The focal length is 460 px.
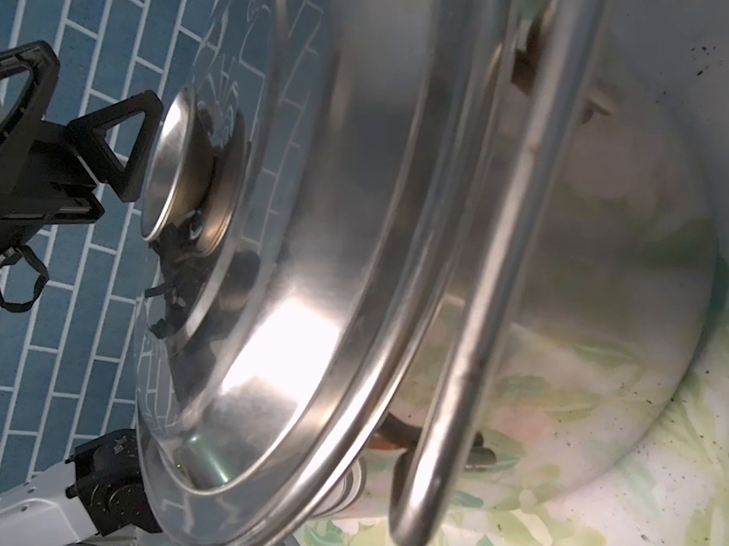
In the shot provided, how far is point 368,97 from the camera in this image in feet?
0.351

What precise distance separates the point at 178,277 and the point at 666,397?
207mm

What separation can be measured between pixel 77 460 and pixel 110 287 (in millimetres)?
327

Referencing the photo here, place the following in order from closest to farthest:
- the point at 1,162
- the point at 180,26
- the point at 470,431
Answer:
the point at 470,431 < the point at 1,162 < the point at 180,26

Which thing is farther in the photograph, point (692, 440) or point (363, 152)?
point (692, 440)

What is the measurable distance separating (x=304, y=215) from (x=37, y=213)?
31.2cm

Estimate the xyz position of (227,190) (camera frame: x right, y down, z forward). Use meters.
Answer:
(-0.044, -0.024, 0.154)

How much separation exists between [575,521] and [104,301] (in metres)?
0.696

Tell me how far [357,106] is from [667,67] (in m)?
0.215

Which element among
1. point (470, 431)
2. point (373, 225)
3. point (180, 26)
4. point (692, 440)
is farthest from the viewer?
point (180, 26)

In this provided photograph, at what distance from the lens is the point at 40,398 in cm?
67.8

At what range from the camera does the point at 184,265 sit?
0.539 feet

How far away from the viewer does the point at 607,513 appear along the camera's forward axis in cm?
20.3

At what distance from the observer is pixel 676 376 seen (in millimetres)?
189

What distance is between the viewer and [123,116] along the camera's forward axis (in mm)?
365

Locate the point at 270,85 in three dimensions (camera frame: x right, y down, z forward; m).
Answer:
(-0.029, -0.053, 0.148)

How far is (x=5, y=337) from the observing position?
2.097ft

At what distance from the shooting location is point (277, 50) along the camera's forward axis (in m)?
0.149

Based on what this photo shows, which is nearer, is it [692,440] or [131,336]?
[692,440]

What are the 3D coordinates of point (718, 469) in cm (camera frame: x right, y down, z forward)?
(14.5, 7.5, 17.8)

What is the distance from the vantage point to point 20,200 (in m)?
0.318

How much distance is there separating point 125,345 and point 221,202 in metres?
0.672

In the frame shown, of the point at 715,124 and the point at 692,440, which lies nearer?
the point at 692,440
